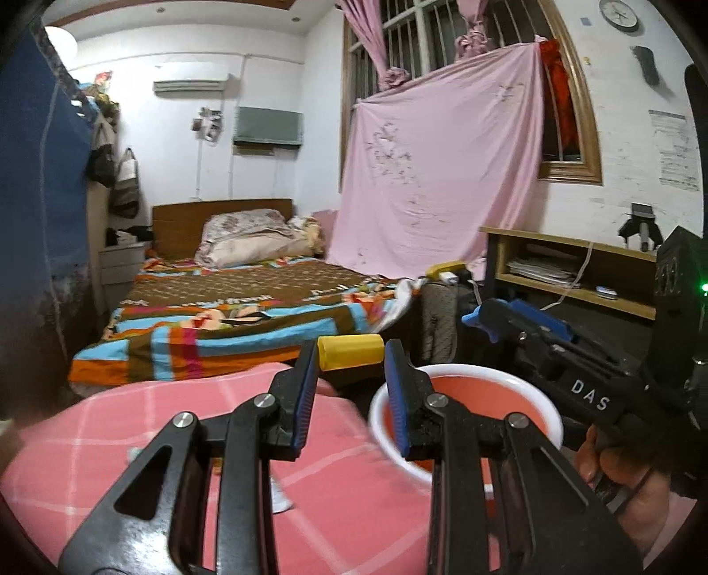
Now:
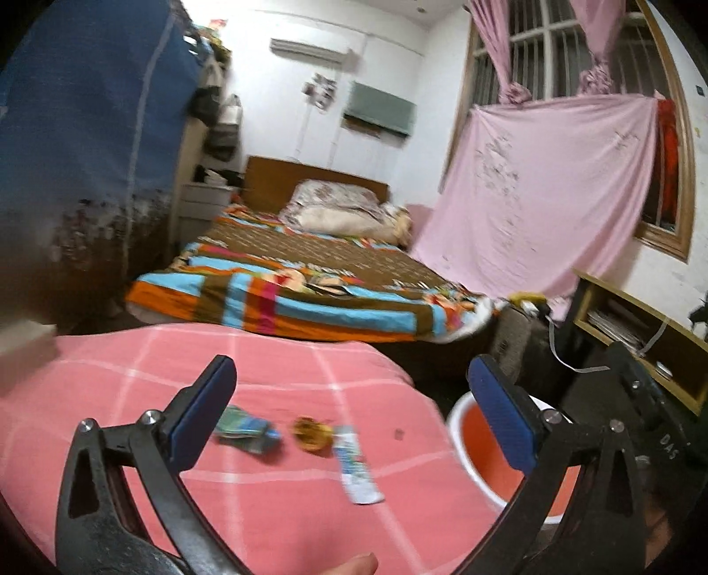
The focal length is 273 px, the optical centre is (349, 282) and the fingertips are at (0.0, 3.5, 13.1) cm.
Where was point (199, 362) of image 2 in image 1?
[127, 418]
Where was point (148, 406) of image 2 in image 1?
[95, 467]
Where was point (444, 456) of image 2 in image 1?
[357, 452]
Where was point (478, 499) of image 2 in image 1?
[402, 487]
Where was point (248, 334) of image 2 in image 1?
[166, 383]
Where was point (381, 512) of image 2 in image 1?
[292, 518]
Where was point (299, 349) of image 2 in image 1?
[207, 384]
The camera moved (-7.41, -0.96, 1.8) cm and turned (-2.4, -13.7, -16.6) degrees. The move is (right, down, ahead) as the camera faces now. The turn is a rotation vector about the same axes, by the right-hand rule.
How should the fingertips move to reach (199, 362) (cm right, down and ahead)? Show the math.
Match in image 1: (127, 418)
Lens distortion: too large to triangulate
Estimated depth: about 25.0 cm
Right of the camera: about -16.0 cm
Down from the camera: about 8.6 cm
Offset = (right, down, depth) - fingertips = (-16.0, 8.6, 25.0) - (0.0, 3.5, 13.1) = (-16.0, 5.1, 11.9) cm
Between the fingers? no
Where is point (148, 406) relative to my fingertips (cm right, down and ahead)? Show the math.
Match in image 1: (95, 467)
Lens distortion: too large to triangulate
Estimated depth: about 17.1 cm
Right of the camera: about -17.6 cm
Down from the camera: about 10.8 cm
Offset = (right, down, depth) - fingertips = (-17.6, 10.8, 17.1) - (0.0, 3.5, 13.1) = (-17.6, 7.3, 4.0) cm
Between the fingers? no
